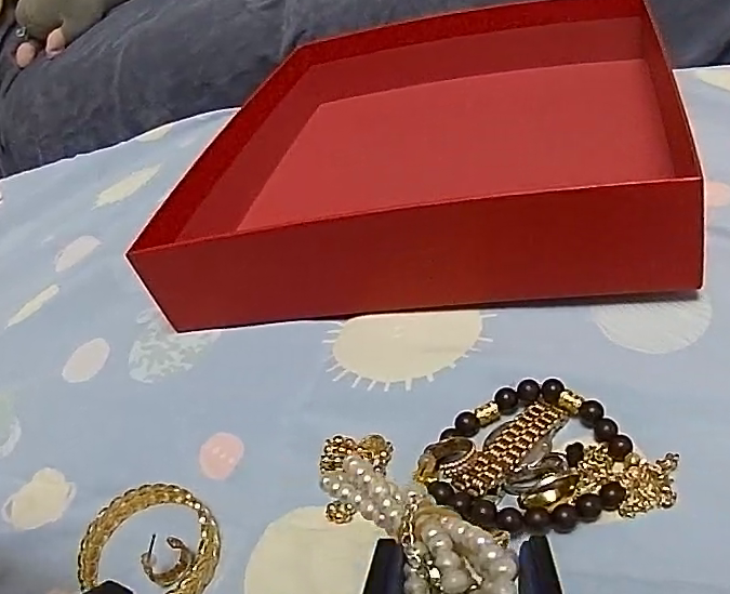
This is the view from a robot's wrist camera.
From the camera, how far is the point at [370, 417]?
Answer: about 23.7 cm
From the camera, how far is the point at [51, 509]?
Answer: about 25.2 cm
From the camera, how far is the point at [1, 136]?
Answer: about 118.8 cm
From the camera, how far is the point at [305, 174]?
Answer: about 39.5 cm
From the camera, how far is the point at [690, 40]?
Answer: about 70.7 cm
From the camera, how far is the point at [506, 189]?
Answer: about 31.8 cm
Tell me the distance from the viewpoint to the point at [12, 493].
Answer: about 26.7 cm
